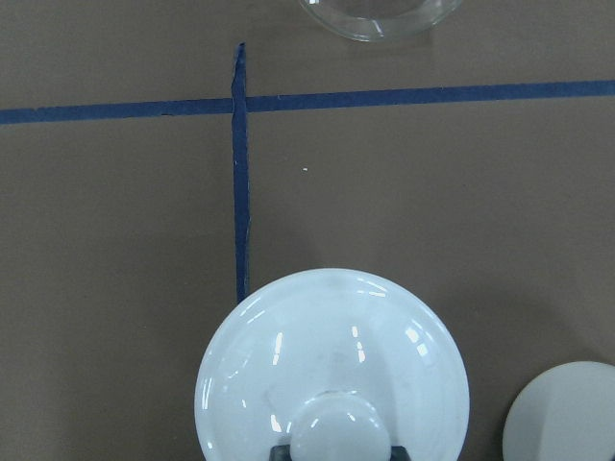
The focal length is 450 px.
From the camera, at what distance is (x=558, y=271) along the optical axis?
272mm

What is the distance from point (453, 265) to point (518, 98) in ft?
0.368

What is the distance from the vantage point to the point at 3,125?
288 millimetres

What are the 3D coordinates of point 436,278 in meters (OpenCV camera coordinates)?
(0.079, 0.028, 0.274)

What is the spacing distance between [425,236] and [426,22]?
13.6 cm

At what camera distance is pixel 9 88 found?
0.289 m

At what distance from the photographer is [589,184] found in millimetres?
274

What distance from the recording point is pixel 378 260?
0.276m

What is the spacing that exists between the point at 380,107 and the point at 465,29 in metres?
0.073

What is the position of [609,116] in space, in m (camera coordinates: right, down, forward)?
(0.187, -0.072, 0.275)

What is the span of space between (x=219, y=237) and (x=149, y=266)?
48 millimetres

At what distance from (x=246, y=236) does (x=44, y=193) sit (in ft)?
0.436

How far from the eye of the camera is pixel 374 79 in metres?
0.282

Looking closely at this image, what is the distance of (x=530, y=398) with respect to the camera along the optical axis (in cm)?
25.4

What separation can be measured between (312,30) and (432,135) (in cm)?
10.2

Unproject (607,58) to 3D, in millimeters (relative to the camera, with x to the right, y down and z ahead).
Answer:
(188, -109, 277)

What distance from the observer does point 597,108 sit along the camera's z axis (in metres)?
0.276

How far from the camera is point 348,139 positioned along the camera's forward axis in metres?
0.280
